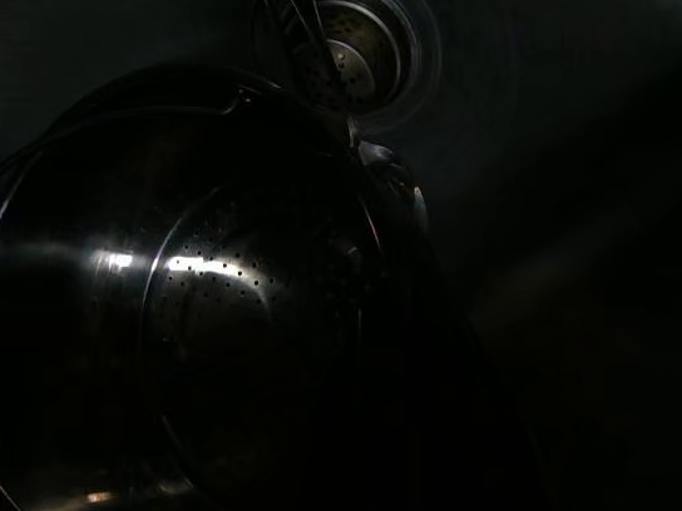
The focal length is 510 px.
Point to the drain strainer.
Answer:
(357, 34)

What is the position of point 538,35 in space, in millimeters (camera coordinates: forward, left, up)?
(291, -115, 129)

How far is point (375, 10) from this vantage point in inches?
11.39

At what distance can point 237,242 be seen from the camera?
18.0 cm

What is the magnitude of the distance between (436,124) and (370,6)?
7.8 cm

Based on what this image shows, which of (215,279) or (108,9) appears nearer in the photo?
(215,279)

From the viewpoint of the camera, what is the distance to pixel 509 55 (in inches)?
11.40

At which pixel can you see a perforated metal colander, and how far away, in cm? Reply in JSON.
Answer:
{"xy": [202, 336], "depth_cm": 18.3}

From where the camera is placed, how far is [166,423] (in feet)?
0.597

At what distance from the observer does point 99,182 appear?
172 mm

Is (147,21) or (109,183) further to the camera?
(147,21)

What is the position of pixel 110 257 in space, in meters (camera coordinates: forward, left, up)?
(0.185, 0.080, 0.000)

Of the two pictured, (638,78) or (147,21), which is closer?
(147,21)

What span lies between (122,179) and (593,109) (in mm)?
257

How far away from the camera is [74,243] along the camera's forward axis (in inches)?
7.01

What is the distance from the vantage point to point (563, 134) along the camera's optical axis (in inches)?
11.41

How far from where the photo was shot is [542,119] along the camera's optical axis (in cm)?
29.0

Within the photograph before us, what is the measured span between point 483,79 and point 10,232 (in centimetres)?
24.1

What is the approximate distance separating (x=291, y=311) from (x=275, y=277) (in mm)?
13
